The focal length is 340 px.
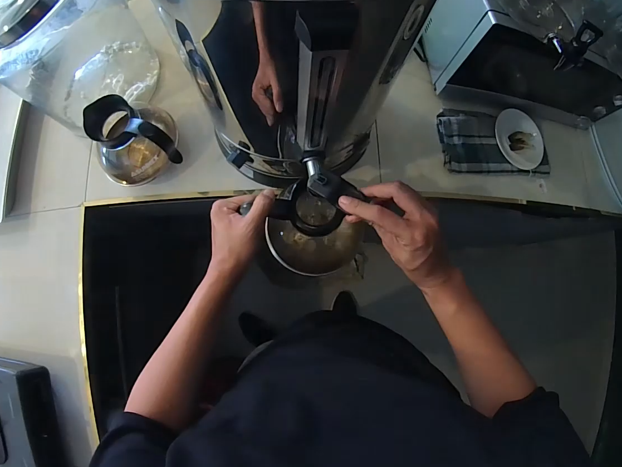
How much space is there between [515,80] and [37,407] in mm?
1286

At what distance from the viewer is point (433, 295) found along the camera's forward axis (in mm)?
402

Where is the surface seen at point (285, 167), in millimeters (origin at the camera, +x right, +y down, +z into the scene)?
(-43, -115, 588)

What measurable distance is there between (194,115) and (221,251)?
35.1cm

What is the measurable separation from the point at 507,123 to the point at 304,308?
3.691 feet

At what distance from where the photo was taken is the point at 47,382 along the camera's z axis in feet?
1.681

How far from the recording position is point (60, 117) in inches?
24.37

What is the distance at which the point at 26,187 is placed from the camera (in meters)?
0.599

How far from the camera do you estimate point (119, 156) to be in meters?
0.543

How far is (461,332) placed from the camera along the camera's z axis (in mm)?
385

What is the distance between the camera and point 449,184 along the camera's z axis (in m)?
0.655

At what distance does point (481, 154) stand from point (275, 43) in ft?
1.727

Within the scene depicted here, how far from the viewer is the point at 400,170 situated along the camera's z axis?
2.126ft

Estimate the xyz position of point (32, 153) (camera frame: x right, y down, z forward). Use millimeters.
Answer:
(-662, -218, 610)

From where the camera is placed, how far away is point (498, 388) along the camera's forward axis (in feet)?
1.152

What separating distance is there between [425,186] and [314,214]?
24.0 centimetres

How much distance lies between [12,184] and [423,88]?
1001 millimetres

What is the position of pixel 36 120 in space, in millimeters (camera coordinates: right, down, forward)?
(-666, -306, 613)
